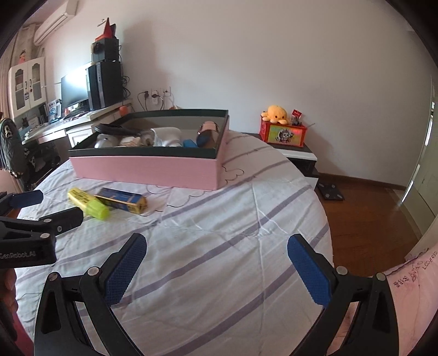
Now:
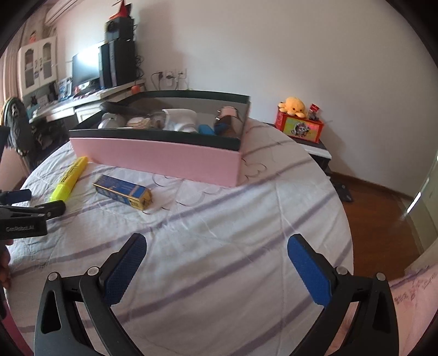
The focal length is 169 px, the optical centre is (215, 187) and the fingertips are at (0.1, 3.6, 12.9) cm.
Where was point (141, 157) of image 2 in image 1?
[135, 170]
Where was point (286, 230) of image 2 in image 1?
[261, 220]
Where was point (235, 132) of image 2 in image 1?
[215, 143]
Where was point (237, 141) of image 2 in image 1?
[214, 151]
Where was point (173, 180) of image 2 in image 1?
[163, 188]
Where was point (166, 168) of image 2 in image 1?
[156, 178]
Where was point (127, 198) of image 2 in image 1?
[125, 205]
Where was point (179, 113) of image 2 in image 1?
[165, 131]
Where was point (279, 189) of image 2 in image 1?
[255, 188]
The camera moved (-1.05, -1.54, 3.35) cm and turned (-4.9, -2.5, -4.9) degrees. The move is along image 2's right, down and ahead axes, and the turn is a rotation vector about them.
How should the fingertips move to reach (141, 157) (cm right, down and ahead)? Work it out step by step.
Match in image 1: (135, 170)
Lens distortion: small
Corrected for the turn = (135, 170) rotated by (4.9, 2.5, 4.9) degrees = (145, 149)
Shift in y = 149 - 157 = -8 px, too small to triangulate
Depth: about 19.0 cm
Right of the camera: about -9.1 cm
Down from the camera: about -3.7 cm
Offset = (right, down, depth) - fingertips = (-9.1, -3.7, 19.0) - (0.1, 3.6, 12.9) = (-9.2, -7.3, 6.1) cm
Between the fingers? no
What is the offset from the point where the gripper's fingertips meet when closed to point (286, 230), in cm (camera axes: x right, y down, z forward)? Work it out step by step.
Match in image 1: (261, 220)
Lens distortion: too large to triangulate
Depth: about 14.4 cm
Right of the camera: about 6.5 cm
Down from the camera: about 4.0 cm
Offset = (right, down, depth) - fingertips = (6.5, 4.0, 14.4) - (0.1, 3.6, 12.9) = (6.4, 0.4, 1.5) cm
Between the fingers? no
